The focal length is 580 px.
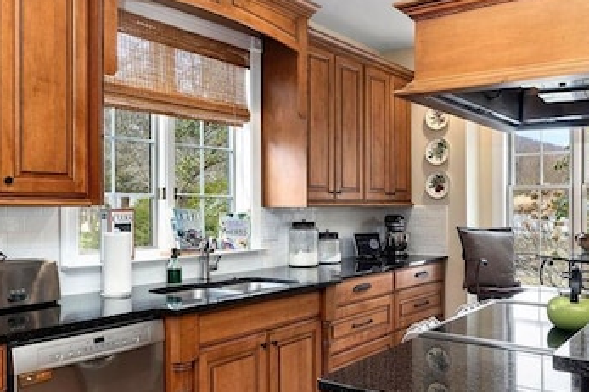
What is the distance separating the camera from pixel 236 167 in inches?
150

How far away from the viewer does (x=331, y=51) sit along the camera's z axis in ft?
13.5

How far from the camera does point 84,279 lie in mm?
2859

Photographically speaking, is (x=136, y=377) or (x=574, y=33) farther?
(x=136, y=377)

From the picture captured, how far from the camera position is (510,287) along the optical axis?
13.2 ft

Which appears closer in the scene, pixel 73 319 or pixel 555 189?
pixel 73 319

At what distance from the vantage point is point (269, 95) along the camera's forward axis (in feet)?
12.5

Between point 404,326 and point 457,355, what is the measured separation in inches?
105

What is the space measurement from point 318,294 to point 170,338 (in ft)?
3.37

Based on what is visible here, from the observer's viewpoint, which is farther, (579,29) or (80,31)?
(80,31)

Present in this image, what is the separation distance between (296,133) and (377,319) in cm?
135

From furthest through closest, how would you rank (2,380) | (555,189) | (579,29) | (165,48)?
1. (555,189)
2. (165,48)
3. (2,380)
4. (579,29)

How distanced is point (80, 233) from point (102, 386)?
856 mm

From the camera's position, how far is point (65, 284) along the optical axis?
2.79 m

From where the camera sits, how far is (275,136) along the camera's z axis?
12.5ft

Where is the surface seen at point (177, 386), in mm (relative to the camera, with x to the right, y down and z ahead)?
(-489, 808, 2498)

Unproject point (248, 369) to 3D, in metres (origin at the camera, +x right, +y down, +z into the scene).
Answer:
(-0.22, 0.84, 2.82)

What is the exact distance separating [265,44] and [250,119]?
486 millimetres

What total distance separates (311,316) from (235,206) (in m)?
0.95

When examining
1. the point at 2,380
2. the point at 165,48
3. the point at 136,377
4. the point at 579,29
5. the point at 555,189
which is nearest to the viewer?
the point at 579,29

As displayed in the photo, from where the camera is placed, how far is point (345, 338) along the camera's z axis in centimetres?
352

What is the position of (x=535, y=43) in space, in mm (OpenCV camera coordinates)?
(620, -392, 1442)

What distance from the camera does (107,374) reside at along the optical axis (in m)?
2.29
